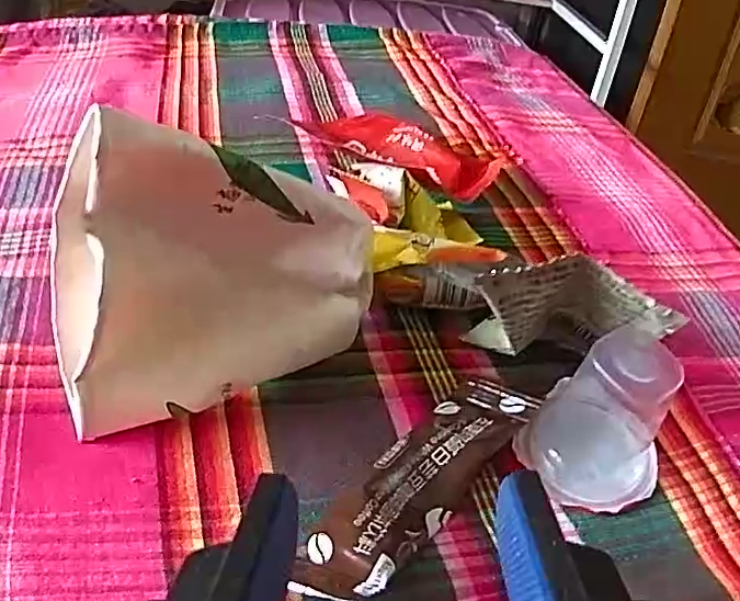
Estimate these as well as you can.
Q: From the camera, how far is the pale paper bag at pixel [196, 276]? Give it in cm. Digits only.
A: 17.7
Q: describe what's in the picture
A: A gripper is over a pink plaid cloth strewn with litter, including a big pale paper container, a brown wrapper with coffee bean graphics, red, yellow and silvery wrappers, and clear plastic cups.
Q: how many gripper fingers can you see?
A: There are two gripper fingers in view.
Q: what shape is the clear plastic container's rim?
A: Round, roughly circular
